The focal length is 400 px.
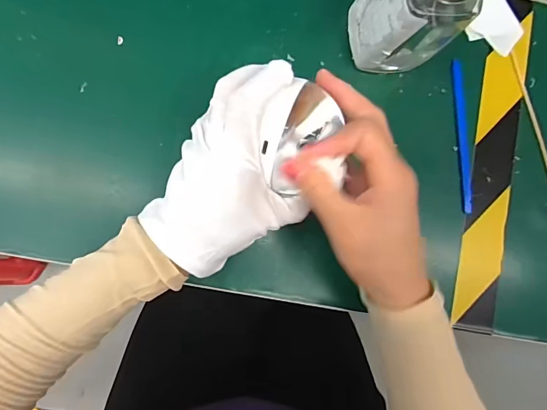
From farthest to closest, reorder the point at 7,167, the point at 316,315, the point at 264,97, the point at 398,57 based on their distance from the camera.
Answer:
the point at 316,315 → the point at 398,57 → the point at 7,167 → the point at 264,97

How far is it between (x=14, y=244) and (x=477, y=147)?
0.383 meters

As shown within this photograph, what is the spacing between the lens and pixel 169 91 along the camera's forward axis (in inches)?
12.24

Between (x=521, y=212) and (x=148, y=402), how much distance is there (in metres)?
0.466

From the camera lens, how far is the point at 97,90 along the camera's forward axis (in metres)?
0.298

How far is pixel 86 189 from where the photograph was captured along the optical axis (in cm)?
28.9

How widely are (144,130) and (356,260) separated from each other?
185mm

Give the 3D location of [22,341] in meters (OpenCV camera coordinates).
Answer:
(-0.159, 0.087, 0.240)

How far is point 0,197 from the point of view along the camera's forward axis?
10.92 inches

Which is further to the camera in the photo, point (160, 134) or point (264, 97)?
point (160, 134)

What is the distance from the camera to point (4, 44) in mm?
289

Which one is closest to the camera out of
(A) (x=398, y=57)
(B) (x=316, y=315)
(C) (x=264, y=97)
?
(C) (x=264, y=97)

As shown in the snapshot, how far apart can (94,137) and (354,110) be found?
0.623 feet

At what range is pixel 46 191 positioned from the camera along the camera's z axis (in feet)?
0.932

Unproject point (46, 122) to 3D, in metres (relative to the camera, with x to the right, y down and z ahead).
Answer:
(-0.170, -0.061, 0.288)

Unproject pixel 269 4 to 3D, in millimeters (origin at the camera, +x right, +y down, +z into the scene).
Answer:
(-5, -164, 334)

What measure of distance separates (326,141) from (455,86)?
0.614ft

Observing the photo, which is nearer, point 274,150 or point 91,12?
point 274,150

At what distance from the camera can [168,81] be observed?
1.021 ft

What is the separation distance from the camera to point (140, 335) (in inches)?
19.60

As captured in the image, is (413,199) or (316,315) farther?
(316,315)

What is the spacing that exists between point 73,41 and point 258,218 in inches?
7.87

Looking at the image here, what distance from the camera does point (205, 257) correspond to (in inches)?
9.83
